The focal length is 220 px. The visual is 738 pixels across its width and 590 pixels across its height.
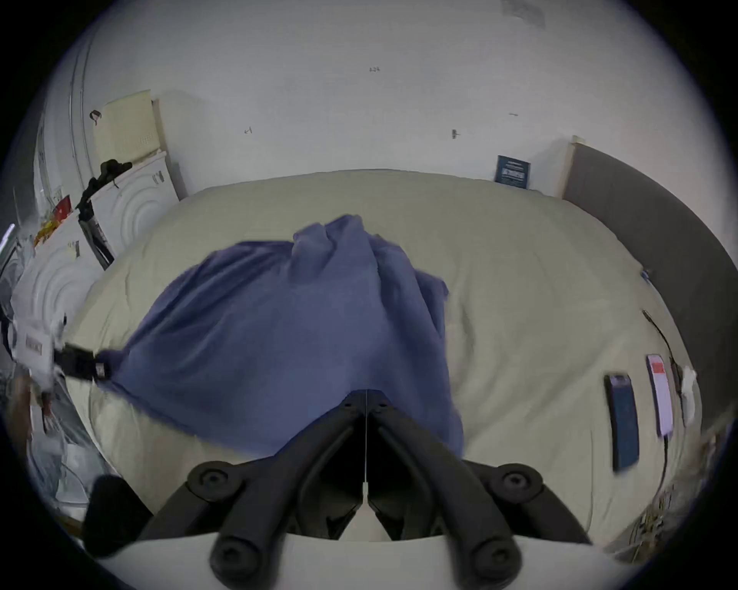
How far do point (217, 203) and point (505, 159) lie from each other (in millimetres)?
1265

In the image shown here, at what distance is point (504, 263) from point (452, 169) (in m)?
0.736

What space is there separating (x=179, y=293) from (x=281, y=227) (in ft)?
0.894

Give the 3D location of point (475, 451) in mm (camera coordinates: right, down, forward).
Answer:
(104, 152, 161)

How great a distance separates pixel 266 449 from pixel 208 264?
0.303 metres

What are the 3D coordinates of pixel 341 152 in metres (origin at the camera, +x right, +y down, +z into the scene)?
(-0.129, -0.661, 0.864)

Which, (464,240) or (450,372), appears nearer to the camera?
(450,372)

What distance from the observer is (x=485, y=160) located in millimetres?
782

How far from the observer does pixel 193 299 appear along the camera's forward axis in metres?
0.269

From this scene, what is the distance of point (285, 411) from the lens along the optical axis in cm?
18.8

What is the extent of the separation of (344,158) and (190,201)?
827mm

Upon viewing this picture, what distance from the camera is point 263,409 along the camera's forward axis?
18.6cm

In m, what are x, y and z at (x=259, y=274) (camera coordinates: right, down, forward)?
(-0.171, -0.033, 0.313)

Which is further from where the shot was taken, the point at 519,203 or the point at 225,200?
the point at 225,200

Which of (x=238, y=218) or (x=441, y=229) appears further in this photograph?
(x=238, y=218)

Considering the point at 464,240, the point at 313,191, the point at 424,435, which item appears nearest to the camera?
the point at 424,435

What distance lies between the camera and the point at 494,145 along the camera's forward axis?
2.362 ft

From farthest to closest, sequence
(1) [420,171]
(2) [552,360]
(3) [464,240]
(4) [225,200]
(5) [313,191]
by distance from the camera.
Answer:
(1) [420,171] > (4) [225,200] > (5) [313,191] > (3) [464,240] > (2) [552,360]

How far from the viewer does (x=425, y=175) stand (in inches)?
30.42

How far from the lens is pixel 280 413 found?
0.186 metres

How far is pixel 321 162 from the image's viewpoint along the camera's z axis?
90.7 centimetres

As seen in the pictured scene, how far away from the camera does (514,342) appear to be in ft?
0.782

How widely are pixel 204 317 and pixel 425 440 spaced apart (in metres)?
0.337
